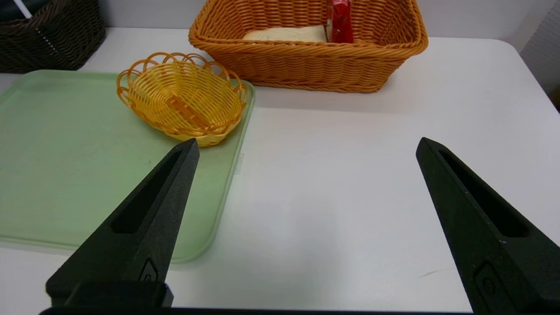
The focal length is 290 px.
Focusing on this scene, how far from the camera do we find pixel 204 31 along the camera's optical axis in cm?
37.6

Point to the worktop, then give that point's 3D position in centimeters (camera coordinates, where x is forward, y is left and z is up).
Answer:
[332, 183], at (31.2, -5.5, -2.4)

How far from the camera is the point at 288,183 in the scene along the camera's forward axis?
31.3 cm

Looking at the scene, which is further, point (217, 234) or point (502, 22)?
point (502, 22)

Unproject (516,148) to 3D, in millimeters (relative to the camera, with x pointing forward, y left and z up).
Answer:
(335, -279, 15)

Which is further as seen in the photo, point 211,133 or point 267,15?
point 267,15

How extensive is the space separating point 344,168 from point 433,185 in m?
0.212

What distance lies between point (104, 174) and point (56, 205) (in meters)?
0.055

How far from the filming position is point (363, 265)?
0.254 m

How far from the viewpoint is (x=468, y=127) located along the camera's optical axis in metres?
0.359

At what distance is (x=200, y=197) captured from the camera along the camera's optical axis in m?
0.305

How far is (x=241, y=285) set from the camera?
0.809 feet

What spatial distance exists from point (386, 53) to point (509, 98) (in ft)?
0.713

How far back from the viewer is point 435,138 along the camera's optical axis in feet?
1.149

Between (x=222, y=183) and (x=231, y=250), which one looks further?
(x=222, y=183)

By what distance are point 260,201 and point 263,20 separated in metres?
0.331

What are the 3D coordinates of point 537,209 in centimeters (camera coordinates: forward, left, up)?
(28.3, -25.6, -4.9)

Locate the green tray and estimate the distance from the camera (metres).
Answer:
[65, 175], 0.329 metres

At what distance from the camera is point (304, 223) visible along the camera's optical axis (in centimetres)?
28.2
